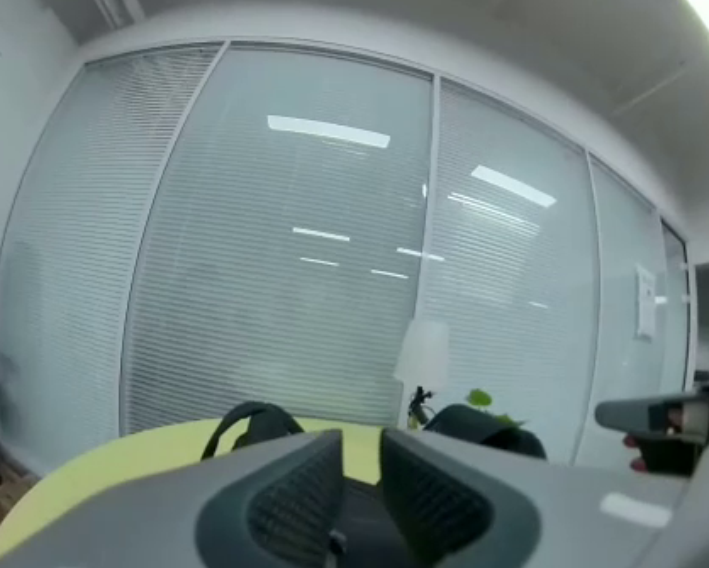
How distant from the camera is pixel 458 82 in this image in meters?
1.148

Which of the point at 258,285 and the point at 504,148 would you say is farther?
the point at 504,148

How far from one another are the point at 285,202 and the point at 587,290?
1577 millimetres

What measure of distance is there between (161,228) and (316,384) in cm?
83.6

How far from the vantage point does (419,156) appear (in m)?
1.049

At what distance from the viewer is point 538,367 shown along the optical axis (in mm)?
1000

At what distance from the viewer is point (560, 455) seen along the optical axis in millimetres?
962

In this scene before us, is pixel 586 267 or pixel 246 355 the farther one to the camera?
pixel 586 267

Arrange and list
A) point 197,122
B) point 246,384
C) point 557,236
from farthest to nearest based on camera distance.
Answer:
point 557,236 > point 197,122 > point 246,384

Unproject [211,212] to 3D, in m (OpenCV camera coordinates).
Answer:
(-0.539, -0.276, 0.883)

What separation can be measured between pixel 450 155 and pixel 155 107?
4.624ft

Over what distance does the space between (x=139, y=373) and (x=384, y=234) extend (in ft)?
3.520

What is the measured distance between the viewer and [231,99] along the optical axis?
3.165 ft

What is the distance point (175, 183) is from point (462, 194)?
1.196 metres

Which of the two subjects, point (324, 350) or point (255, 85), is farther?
point (255, 85)

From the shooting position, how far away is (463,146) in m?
1.099

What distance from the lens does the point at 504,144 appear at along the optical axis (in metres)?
1.152

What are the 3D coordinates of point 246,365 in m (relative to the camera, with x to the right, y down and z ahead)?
(-0.377, 0.282, 0.824)

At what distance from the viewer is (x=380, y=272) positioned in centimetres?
94.6

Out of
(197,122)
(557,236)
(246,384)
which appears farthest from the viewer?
(557,236)

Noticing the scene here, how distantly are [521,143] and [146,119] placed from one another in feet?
6.222

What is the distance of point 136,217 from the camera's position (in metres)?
0.831

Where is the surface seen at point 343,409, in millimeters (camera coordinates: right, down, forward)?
(-39, 449, 849)
